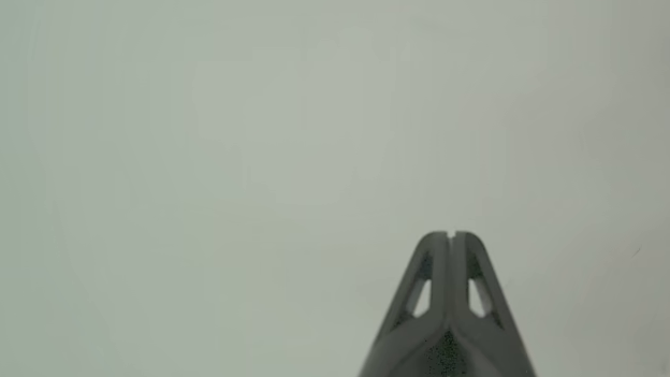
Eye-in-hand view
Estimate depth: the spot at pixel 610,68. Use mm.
508mm
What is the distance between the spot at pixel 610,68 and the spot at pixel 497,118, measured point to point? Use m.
0.131m
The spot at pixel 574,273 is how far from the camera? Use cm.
62.2cm
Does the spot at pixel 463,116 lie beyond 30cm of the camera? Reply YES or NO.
YES
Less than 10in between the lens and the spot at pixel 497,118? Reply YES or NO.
NO
